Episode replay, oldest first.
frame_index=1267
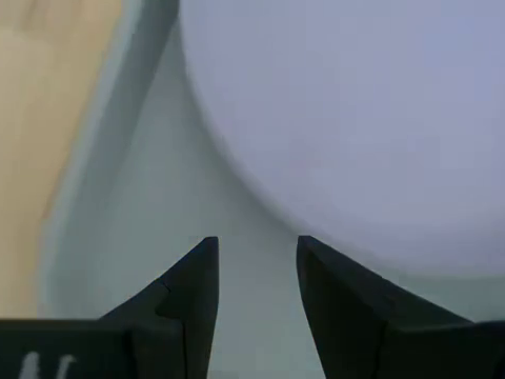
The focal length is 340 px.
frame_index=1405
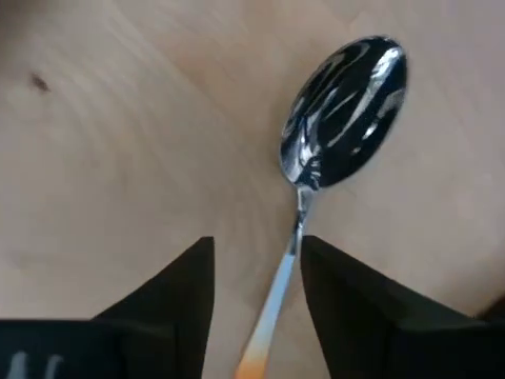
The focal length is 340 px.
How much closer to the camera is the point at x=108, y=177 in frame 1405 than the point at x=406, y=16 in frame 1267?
9 centimetres.
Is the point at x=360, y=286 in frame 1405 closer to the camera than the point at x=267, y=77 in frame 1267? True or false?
True.
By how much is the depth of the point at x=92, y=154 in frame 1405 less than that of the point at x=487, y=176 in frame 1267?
9 centimetres.
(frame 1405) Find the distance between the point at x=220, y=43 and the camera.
11 centimetres.
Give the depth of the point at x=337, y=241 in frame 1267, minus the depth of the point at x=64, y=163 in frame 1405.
8 centimetres.
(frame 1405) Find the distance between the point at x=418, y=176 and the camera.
13 centimetres.
